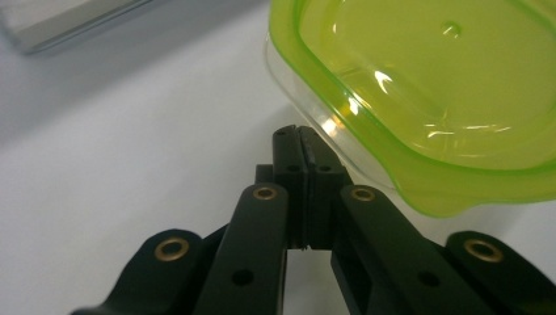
Query: Distance from camera: which is greater, the point at (176,198) or the point at (407,76)?
Result: point at (407,76)
Query: How far does the point at (425,30) lie from the point of view of this shot in mm?
Result: 167
Query: What is the depth value of the point at (331,202) in mm?
Result: 83
Query: The point at (213,34) or the point at (491,206): which one is farther away from the camera?
Result: point at (213,34)
Query: Length of the straight line joining the point at (425,30) and the point at (331,202) in mm?
Result: 141
Query: camera to the point at (215,47) distance pls
[mm]
Result: 155
